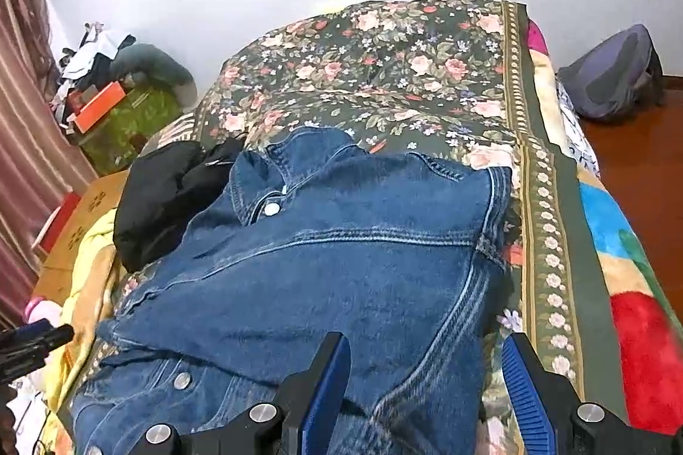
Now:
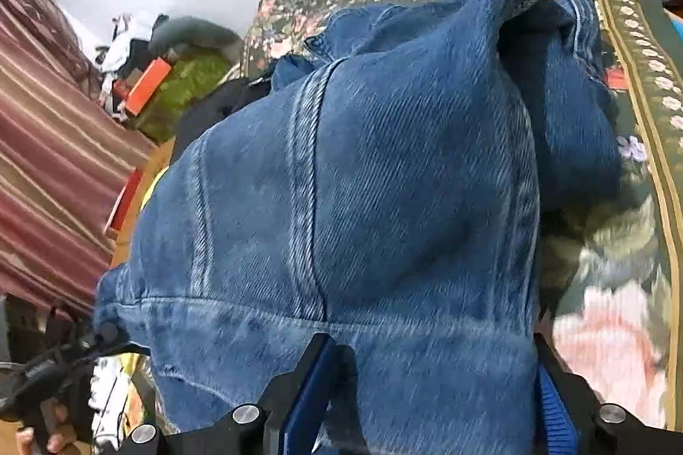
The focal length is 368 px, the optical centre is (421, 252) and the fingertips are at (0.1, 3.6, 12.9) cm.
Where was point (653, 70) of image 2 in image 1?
[546, 248]
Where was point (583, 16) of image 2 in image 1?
[497, 193]
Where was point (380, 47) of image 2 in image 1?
[332, 183]
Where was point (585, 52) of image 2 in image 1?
[491, 231]
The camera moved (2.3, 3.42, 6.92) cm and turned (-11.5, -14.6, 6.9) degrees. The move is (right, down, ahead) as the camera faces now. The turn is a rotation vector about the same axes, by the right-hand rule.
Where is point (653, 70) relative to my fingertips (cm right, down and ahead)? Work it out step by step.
Same point in image 1: (546, 248)
Lens distortion: too large to triangulate
Depth by eye ≈ 16.2 cm
Right of the camera ≈ 13.4 cm
Down from the camera ≈ -10.5 cm
From the fingertips = (right, down, depth) − fingertips = (13.4, -10.5, 16.2) − (0.1, 3.6, 12.9) = (13.3, -14.1, 3.3) cm
Would the fingertips close on that exact spot? no
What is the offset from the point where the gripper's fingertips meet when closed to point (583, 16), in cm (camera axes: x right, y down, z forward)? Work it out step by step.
Same point in image 1: (497, 193)
Lens distortion: too large to triangulate
Depth by eye ≈ 15.7 cm
Right of the camera ≈ 8.9 cm
Down from the camera ≈ -13.0 cm
From the fingertips = (right, down, depth) − fingertips = (8.9, -13.0, 15.7) − (0.1, 3.6, 12.9) = (8.8, -16.6, 2.8) cm
Would the fingertips close on that exact spot? no
